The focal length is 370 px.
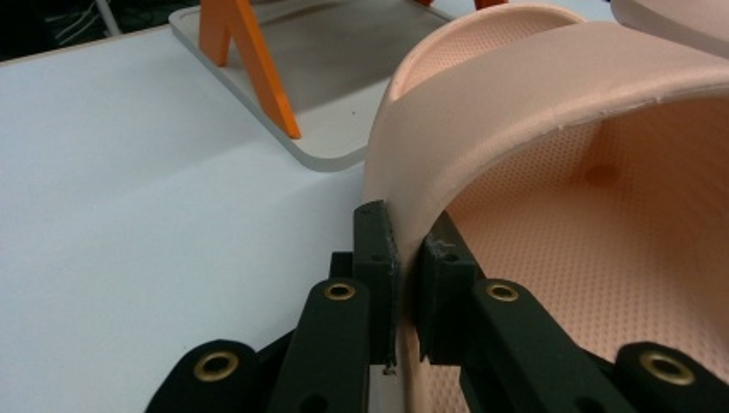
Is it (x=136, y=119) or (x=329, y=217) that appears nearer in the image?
(x=329, y=217)

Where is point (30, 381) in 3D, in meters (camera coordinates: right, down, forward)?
(-0.136, 0.071, 0.151)

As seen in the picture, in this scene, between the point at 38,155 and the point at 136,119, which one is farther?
the point at 136,119

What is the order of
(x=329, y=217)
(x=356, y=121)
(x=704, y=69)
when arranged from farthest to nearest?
(x=356, y=121) → (x=329, y=217) → (x=704, y=69)

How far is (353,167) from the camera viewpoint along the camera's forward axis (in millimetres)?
243

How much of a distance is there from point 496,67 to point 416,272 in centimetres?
5.7

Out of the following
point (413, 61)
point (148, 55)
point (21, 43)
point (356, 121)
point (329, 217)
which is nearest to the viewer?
point (413, 61)

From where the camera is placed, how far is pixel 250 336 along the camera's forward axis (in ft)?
0.551

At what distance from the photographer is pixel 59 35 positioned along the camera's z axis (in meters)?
1.611

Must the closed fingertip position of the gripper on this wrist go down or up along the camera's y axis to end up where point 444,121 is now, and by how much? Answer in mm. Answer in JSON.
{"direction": "up", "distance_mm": 29}

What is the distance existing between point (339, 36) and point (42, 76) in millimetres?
243

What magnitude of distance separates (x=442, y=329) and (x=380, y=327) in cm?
1.3

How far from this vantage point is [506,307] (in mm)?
66

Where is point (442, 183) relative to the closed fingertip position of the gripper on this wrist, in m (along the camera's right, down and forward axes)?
(0.008, -0.013, -0.030)

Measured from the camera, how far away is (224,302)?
0.178 metres

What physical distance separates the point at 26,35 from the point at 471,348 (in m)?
1.739

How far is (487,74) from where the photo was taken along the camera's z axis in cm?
9.6

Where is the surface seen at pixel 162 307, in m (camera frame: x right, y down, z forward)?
(-0.095, 0.047, 0.175)

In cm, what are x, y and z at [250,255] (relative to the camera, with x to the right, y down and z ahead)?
(-6.0, 2.5, 19.6)

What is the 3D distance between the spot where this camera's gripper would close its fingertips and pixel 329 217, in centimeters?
10.6

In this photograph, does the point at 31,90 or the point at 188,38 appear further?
the point at 188,38

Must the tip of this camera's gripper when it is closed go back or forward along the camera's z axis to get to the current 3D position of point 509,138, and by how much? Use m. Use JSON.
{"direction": "back", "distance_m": 0.035}

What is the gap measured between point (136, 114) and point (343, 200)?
0.556 feet

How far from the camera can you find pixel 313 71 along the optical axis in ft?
0.989

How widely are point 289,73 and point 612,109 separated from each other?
263 mm

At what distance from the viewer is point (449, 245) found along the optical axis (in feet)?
0.269

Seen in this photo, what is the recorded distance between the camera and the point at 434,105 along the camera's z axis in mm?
101
